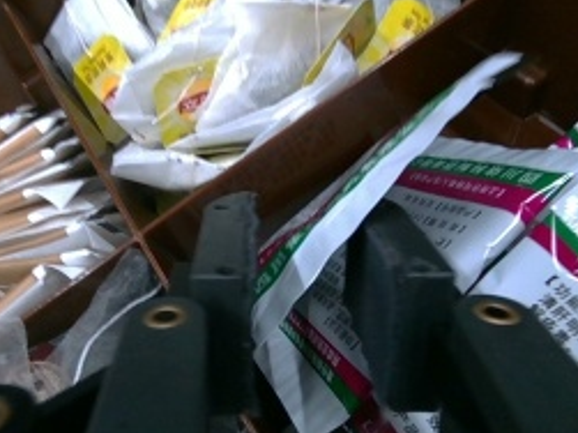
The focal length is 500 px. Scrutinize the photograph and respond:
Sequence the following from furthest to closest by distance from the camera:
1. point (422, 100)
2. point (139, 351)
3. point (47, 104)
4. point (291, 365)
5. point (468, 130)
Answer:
point (47, 104)
point (468, 130)
point (422, 100)
point (291, 365)
point (139, 351)

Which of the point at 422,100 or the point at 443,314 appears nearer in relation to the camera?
the point at 443,314

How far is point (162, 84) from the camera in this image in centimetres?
14.1

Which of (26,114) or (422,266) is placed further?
(26,114)

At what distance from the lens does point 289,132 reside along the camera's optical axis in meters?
0.124

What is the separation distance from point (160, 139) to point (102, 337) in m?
0.068

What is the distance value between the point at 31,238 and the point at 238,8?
3.38 inches

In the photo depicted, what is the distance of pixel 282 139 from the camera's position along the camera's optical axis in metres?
0.125

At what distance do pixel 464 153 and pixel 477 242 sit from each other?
0.033 metres

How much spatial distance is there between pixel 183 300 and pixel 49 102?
16.6 cm

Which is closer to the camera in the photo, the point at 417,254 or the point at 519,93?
the point at 417,254

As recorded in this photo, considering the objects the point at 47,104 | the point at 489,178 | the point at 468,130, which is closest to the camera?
the point at 489,178

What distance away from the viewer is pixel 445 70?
0.148 metres

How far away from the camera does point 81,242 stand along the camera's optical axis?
0.404 ft

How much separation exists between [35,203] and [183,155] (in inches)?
1.92

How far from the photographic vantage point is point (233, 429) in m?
0.079

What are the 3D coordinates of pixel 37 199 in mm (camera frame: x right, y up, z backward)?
(-74, 5, -142)

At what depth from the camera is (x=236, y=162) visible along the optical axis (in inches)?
5.06

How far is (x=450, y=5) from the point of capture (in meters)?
0.157

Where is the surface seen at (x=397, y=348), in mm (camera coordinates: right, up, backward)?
(15, -18, -72)

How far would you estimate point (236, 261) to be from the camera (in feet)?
0.247

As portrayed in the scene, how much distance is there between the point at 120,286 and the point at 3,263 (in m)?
0.035

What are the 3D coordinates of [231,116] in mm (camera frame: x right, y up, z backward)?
(-16, 28, -140)
